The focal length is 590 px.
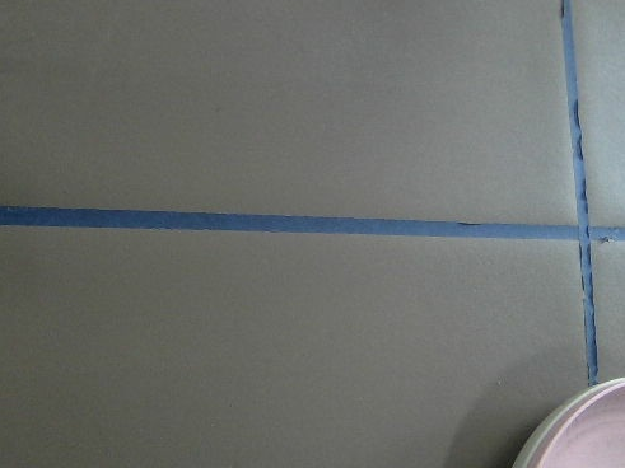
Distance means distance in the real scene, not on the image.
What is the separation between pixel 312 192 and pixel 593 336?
0.762 ft

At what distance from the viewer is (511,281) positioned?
1.332 ft

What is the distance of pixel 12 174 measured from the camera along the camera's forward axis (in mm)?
297

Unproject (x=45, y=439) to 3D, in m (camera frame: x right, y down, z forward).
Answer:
(-0.134, 0.103, 0.287)

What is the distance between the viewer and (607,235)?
0.44 meters

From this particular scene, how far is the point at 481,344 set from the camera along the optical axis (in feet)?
1.28

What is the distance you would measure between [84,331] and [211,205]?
0.317ft

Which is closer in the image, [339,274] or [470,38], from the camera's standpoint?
[339,274]

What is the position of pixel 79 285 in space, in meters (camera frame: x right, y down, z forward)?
(-0.121, 0.027, 0.303)

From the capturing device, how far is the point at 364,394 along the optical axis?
0.36 meters

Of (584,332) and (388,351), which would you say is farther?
(584,332)

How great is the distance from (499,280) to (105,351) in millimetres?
256

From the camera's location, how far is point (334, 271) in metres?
0.36

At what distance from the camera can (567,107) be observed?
44.3 centimetres

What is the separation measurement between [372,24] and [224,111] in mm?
119

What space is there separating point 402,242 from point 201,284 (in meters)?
0.13

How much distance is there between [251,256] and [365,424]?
0.12 meters

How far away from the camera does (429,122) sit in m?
0.40

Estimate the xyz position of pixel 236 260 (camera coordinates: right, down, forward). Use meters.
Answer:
(-0.044, 0.015, 0.336)

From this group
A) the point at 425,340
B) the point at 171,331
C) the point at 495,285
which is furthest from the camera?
the point at 495,285

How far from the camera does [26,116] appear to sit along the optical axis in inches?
11.91

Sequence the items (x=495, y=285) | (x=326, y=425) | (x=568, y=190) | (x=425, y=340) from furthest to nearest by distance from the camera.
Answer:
1. (x=568, y=190)
2. (x=495, y=285)
3. (x=425, y=340)
4. (x=326, y=425)
